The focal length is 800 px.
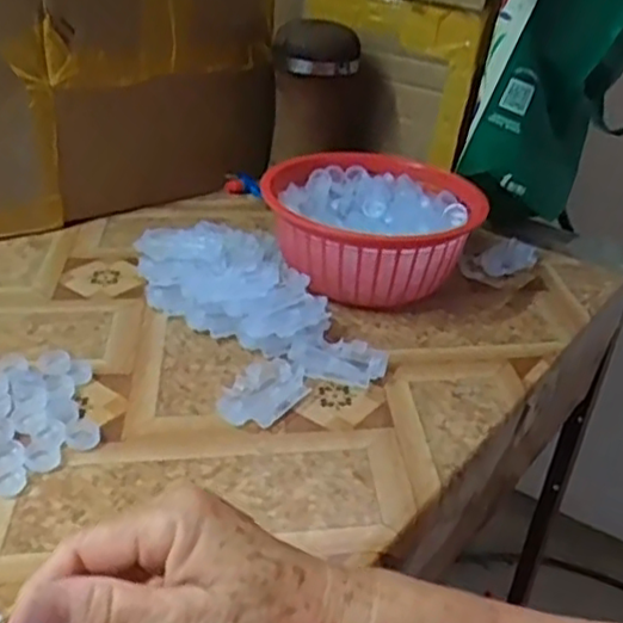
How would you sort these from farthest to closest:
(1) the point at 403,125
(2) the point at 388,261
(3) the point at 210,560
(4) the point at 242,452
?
(1) the point at 403,125 → (2) the point at 388,261 → (4) the point at 242,452 → (3) the point at 210,560

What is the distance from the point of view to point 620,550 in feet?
5.255

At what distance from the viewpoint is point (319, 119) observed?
86.9 centimetres

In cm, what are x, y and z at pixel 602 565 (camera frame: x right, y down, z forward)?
(56.0, 48.9, 152.8)

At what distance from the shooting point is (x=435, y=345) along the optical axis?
65.2cm

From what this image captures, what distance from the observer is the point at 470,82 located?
2.972 ft

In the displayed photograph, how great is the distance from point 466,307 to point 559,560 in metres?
0.998

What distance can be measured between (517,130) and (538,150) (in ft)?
0.161

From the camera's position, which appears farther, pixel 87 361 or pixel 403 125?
pixel 403 125

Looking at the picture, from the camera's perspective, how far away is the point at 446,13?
876 millimetres

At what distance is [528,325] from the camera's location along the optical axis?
0.691 m

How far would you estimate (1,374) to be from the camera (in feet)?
1.787

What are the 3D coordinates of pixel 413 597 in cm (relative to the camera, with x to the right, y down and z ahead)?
(4.1, 11.5, 31.9)

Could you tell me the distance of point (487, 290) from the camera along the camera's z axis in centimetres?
75.3

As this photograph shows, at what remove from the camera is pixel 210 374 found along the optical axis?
57.9 centimetres

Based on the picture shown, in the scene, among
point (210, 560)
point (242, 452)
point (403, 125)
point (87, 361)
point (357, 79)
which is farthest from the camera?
point (403, 125)

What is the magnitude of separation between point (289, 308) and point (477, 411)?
0.164 meters

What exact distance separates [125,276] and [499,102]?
0.421 m

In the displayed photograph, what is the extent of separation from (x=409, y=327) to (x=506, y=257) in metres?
0.203

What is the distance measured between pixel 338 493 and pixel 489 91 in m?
0.561

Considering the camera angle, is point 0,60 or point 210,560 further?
point 0,60

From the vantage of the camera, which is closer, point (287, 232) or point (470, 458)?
point (470, 458)

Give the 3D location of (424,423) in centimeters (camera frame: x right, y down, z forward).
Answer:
(7.8, 7.7, 55.1)
